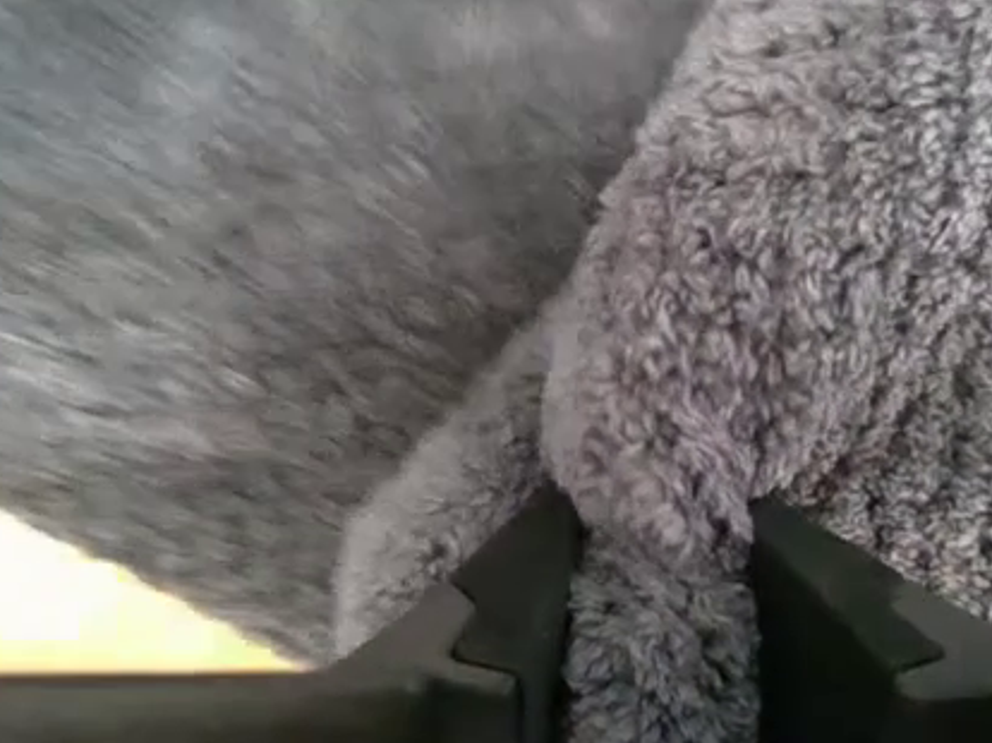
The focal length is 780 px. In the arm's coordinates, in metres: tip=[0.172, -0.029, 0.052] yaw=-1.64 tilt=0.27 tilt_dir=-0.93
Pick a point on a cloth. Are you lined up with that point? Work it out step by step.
Cloth: pixel (942, 307)
Going straight down, the gripper lands at: (655, 524)
Error right in the picture ~ 0.045 m
Error up in the picture ~ 0.029 m
Picture right, in the arm's axes = (cos(yaw), sin(yaw)) = (cos(-1.64), sin(-1.64)) = (-0.069, -0.998)
Picture up, in the arm's axes = (-sin(yaw), cos(yaw)) = (0.998, -0.069)
Move = error right * picture right + error up * picture up = 0.045 * (-0.069, -0.998) + 0.029 * (0.998, -0.069) = (0.026, -0.047) m
Target = tip + move = (0.172, -0.029) + (0.026, -0.047) = (0.198, -0.076) m
Distance to move = sqrt(0.026**2 + (-0.047)**2) = 0.054 m
Lined up (within 0.02 m)? 0.054 >= 0.02, so no
